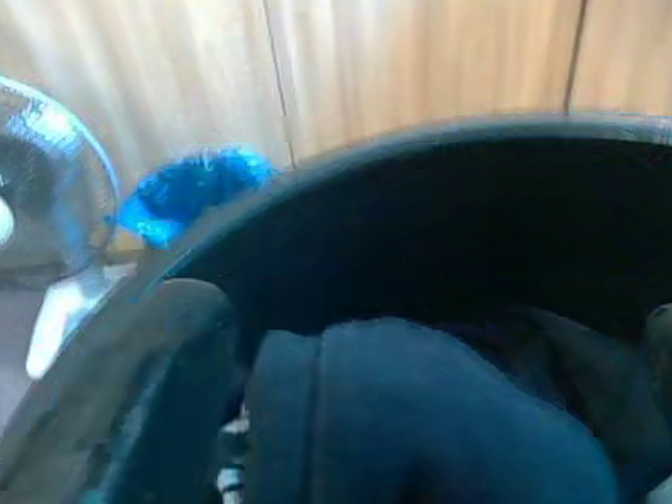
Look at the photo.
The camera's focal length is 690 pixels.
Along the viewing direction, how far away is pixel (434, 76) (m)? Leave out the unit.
0.938

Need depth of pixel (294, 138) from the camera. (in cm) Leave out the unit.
98.8

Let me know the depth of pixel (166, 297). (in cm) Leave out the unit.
8.9

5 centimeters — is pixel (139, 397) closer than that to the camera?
No

